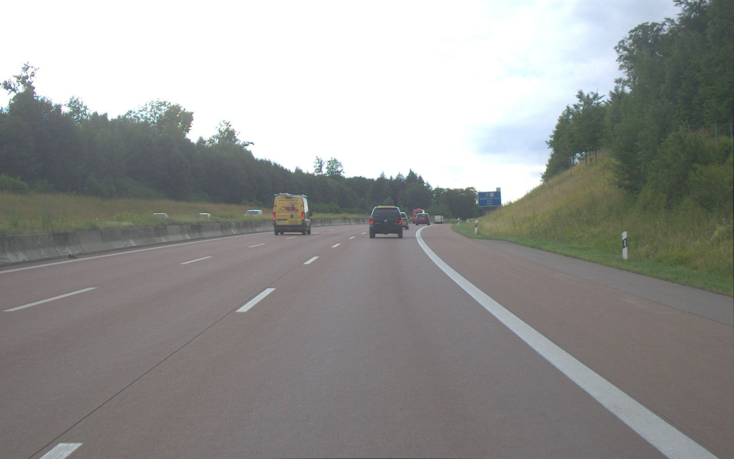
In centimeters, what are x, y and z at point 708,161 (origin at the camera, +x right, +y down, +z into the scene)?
(1351, -248, 5148)

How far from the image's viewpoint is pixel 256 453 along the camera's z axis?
8.18 m

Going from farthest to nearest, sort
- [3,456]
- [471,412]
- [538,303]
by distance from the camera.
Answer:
[538,303], [471,412], [3,456]

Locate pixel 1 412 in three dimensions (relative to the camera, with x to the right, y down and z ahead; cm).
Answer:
(-274, 141, 990)

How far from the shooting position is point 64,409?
32.5 feet

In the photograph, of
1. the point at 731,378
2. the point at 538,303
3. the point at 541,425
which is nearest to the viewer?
the point at 541,425

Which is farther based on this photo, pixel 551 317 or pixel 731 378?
pixel 551 317

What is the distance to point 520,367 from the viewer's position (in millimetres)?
12711

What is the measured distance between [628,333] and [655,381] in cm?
448

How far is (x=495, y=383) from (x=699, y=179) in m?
41.7

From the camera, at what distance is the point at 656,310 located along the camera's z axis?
66.2 ft

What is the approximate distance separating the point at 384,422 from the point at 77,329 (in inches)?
316

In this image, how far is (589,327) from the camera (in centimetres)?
1710

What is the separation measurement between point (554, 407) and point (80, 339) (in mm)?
7069

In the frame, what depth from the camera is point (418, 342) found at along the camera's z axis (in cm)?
1515

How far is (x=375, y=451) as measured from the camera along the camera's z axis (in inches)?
325

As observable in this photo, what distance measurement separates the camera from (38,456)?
813cm

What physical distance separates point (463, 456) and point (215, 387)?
11.9 ft

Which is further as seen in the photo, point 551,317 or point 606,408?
point 551,317

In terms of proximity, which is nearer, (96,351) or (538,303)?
(96,351)

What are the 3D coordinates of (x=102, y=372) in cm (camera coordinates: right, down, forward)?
(-243, 136, 1217)

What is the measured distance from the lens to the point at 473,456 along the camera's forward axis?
8141 mm

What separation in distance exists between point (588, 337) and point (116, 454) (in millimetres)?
8627
